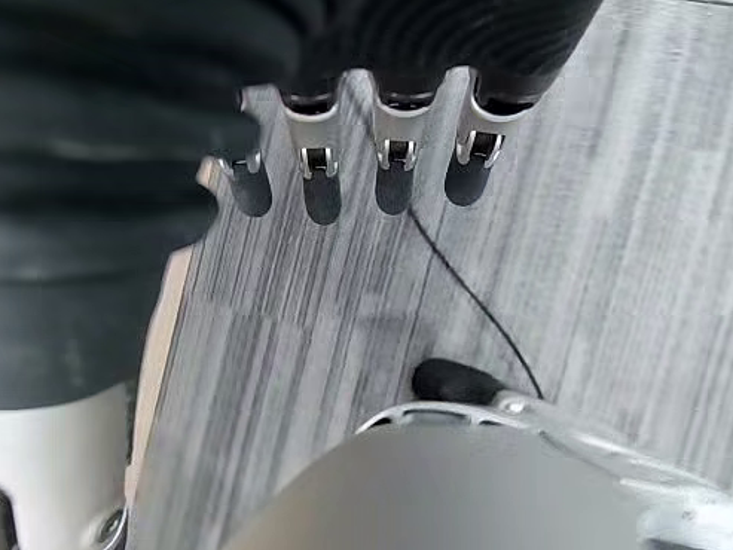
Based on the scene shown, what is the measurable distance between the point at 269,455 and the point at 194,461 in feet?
0.369

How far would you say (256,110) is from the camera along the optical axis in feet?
2.149

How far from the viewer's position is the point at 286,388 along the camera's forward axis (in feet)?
2.022

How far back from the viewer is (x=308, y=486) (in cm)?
11.5

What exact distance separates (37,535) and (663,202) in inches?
26.07

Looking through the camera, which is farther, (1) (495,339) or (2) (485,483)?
(1) (495,339)

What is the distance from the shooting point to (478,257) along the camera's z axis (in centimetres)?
60.7

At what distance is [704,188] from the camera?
1.936 feet

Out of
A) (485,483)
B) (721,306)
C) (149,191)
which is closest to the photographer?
(149,191)

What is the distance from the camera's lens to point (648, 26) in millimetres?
609

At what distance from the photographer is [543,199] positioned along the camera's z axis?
605 mm

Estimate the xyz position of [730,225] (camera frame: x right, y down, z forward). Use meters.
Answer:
(0.398, -0.052, 0.584)

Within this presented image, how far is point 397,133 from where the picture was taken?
153 mm

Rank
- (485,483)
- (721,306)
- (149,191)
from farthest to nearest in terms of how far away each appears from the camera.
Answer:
(721,306)
(485,483)
(149,191)

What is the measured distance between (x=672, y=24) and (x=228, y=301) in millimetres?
620

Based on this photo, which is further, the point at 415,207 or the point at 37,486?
the point at 415,207

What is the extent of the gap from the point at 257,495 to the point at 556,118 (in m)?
0.607

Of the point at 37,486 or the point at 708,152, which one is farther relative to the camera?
the point at 708,152

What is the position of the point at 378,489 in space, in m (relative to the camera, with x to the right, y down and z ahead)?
(0.003, 0.050, 0.108)

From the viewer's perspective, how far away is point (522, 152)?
2.009 ft

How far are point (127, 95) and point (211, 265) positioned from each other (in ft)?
2.065

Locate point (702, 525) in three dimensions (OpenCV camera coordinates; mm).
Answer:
(145, 109, 216)

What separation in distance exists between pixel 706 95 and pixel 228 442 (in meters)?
0.708
